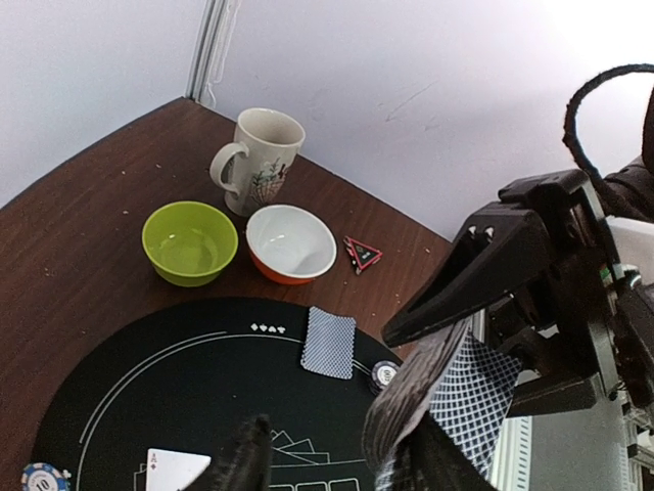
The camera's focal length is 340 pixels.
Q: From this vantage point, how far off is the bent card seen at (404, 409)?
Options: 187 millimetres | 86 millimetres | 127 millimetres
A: 86 millimetres
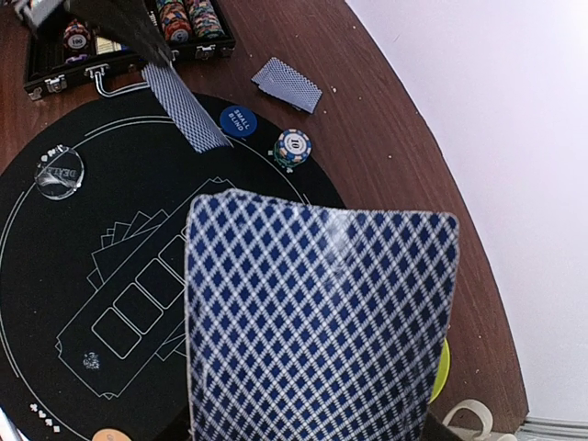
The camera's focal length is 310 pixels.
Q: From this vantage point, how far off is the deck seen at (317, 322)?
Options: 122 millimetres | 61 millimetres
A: 61 millimetres
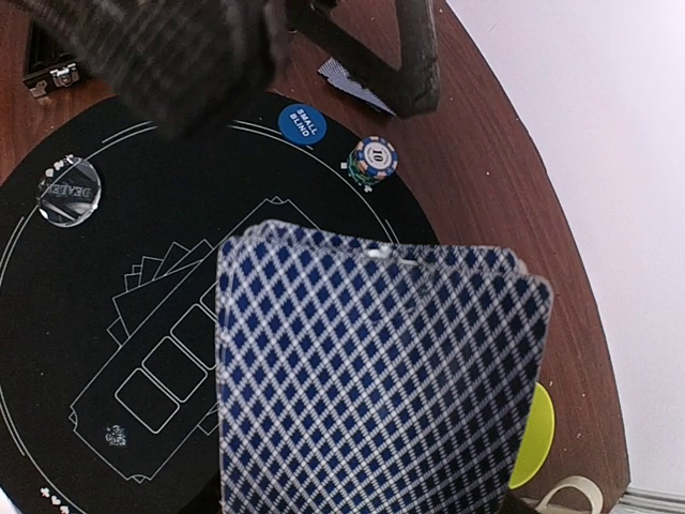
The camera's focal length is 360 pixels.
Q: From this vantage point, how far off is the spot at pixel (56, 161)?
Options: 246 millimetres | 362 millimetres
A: 246 millimetres
